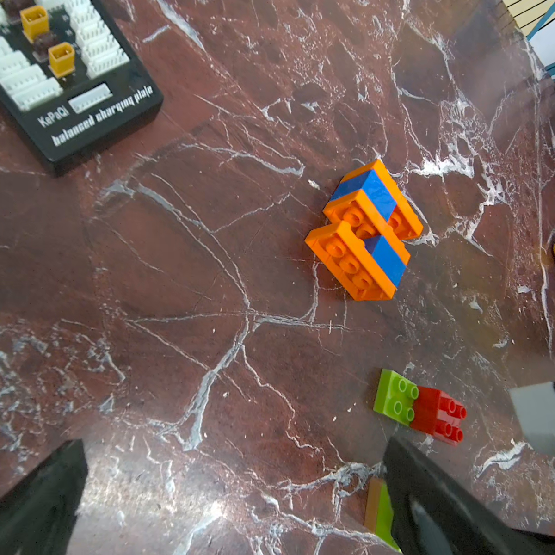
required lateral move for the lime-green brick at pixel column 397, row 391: Right
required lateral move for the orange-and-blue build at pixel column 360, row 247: Right
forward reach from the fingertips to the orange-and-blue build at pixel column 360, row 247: 12.7 centimeters
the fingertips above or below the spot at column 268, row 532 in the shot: Above
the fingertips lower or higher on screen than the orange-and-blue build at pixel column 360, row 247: Lower
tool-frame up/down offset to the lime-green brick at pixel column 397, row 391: Down by 9.4 centimeters
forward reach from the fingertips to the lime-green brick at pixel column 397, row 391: 11.4 centimeters
